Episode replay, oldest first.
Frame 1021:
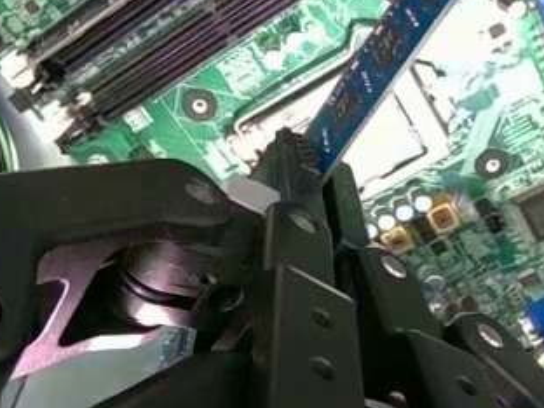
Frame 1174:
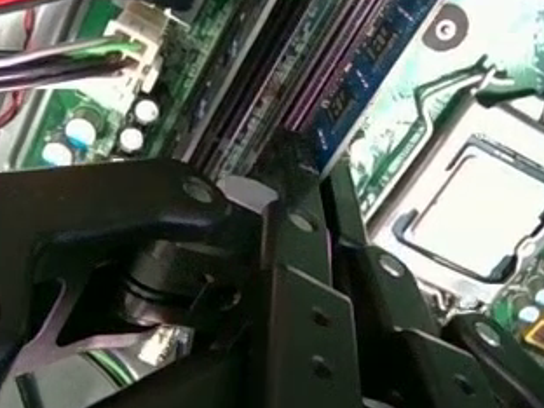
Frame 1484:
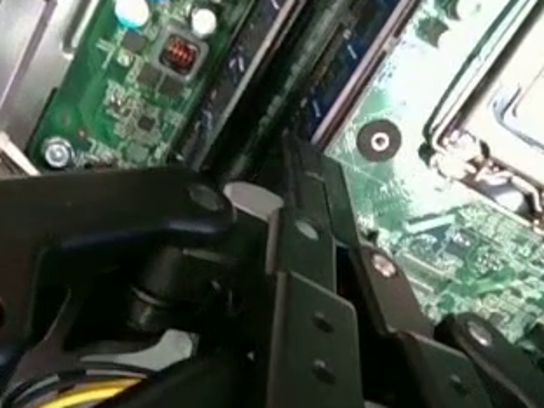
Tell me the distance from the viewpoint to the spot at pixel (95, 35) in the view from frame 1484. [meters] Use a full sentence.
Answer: The distance from the camera to the spot at pixel (95, 35) in the view from frame 1484 is 0.171 metres.
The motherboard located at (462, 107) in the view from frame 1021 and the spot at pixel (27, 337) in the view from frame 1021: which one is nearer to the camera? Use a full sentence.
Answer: Comparing the motherboard located at (462, 107) in the view from frame 1021 and the spot at pixel (27, 337) in the view from frame 1021, the smaller distance from the camera belongs to the spot at pixel (27, 337) in the view from frame 1021.
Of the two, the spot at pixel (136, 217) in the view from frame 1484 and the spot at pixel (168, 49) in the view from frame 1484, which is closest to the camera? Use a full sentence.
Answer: Out of the spot at pixel (136, 217) in the view from frame 1484 and the spot at pixel (168, 49) in the view from frame 1484, closest to the camera is the spot at pixel (136, 217) in the view from frame 1484.
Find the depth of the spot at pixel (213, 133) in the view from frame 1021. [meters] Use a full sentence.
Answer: The camera is separated from the spot at pixel (213, 133) in the view from frame 1021 by 0.242 metres.
